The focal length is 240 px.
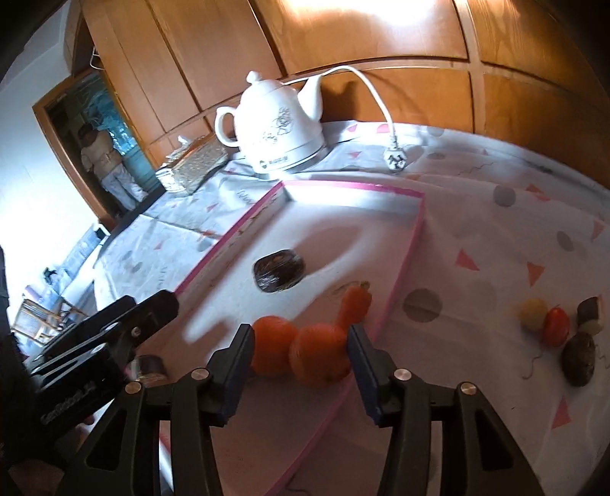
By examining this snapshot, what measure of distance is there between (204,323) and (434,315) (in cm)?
20.4

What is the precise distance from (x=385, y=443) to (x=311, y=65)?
55.9cm

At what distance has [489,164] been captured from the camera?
0.771ft

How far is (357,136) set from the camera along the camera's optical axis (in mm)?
378

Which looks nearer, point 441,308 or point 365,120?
point 441,308

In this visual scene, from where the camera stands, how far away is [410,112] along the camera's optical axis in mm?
318

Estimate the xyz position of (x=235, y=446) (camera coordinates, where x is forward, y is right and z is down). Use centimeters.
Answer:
(12.6, -4.6, 12.8)

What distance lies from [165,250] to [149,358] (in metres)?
0.247

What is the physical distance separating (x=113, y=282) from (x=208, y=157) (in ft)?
1.234

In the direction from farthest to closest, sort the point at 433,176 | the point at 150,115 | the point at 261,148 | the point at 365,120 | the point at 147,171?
the point at 147,171 > the point at 150,115 > the point at 365,120 > the point at 261,148 > the point at 433,176

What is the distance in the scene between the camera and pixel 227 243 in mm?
257

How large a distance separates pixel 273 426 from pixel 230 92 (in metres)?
0.708

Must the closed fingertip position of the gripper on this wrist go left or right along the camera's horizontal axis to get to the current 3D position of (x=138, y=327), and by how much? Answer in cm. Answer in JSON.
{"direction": "left", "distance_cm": 8.4}

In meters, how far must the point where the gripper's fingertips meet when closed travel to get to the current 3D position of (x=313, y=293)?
0.070

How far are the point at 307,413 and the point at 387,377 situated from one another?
8.7 centimetres

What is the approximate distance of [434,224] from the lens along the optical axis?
205mm

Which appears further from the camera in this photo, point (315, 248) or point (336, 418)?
point (315, 248)

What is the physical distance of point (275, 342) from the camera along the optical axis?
5.47 inches

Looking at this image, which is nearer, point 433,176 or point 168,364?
point 168,364

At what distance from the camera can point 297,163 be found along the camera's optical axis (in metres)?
0.369

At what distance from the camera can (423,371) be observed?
0.129m

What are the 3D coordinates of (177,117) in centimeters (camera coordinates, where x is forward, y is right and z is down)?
(68.9, -47.8, -57.9)

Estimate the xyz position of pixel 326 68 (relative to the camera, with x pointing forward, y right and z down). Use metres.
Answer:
(0.332, 0.051, -0.380)

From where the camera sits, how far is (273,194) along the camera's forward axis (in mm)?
292

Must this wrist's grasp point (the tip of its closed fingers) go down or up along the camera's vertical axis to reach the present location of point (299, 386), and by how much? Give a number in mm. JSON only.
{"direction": "down", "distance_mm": 47}

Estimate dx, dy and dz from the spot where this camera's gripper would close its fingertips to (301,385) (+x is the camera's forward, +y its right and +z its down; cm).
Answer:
(1.9, 0.0, 4.6)

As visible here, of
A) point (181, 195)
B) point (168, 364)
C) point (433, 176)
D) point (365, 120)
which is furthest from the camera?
point (181, 195)
